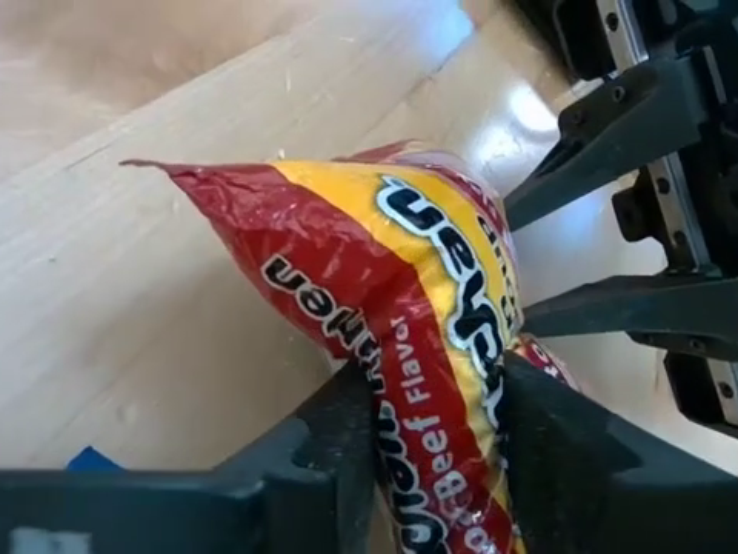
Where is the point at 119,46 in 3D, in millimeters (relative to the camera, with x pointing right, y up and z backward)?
(-69, 64, -141)

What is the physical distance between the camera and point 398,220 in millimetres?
89

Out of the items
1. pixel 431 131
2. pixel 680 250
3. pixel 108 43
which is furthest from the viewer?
pixel 431 131

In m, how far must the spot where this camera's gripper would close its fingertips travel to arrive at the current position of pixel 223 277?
0.061

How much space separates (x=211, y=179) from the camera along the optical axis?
0.283ft

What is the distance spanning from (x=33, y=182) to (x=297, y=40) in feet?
0.359

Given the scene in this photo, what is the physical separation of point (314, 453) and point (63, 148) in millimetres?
103

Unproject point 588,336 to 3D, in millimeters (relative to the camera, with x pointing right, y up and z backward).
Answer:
(101, -27, -225)

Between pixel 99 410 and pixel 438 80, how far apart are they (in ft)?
0.650

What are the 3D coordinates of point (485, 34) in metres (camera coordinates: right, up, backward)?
(0.067, 0.140, -0.285)

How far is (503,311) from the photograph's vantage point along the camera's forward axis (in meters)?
0.097

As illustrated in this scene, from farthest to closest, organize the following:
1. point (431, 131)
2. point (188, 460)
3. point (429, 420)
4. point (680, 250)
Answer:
point (431, 131) → point (680, 250) → point (188, 460) → point (429, 420)

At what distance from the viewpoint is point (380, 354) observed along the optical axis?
0.280ft

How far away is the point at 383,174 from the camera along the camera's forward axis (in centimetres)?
9.4

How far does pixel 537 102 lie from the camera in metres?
0.291

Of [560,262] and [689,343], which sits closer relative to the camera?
[689,343]

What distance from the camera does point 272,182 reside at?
0.087m

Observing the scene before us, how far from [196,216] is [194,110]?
3.5 cm

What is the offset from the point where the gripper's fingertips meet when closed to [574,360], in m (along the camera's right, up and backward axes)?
(0.075, -0.016, -0.102)

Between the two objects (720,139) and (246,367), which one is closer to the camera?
(246,367)

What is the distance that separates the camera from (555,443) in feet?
0.232

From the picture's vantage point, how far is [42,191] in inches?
4.50

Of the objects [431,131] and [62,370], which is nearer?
[62,370]

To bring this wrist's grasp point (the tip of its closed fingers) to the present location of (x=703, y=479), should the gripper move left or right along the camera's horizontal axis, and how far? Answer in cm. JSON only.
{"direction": "right", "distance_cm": 2.3}

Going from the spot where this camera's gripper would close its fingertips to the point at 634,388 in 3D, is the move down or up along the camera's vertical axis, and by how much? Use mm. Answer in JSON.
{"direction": "down", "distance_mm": 33}

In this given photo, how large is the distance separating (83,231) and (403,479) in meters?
0.090

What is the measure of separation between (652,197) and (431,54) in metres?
0.123
